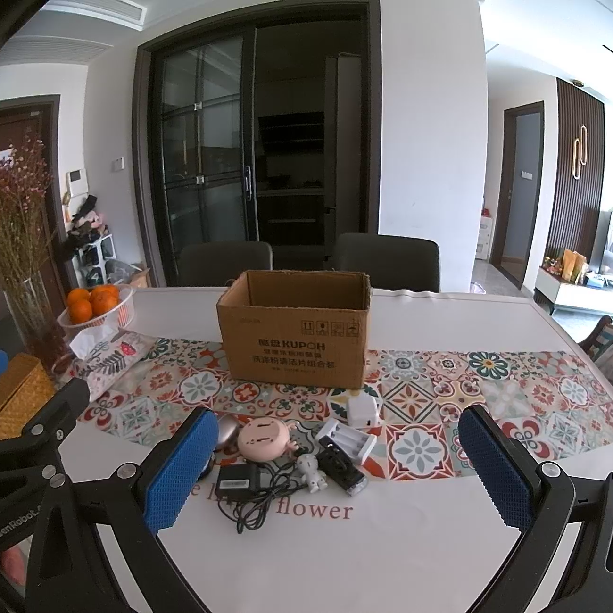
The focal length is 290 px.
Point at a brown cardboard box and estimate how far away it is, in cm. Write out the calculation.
Location: (289, 326)
Opposite edges: (218, 320), (366, 331)
Size in pixels = √((366 - 218)² + (331 - 320)²) = 148 px
True size ≈ 22.5 cm
Distance from the camera = focal length × true size / size in pixels = 290 × 22.5 / 148 = 44.1 cm
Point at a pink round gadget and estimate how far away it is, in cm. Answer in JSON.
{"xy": [266, 437], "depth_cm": 34.9}
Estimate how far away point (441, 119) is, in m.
1.184
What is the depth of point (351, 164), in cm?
154.3
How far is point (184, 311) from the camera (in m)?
0.716
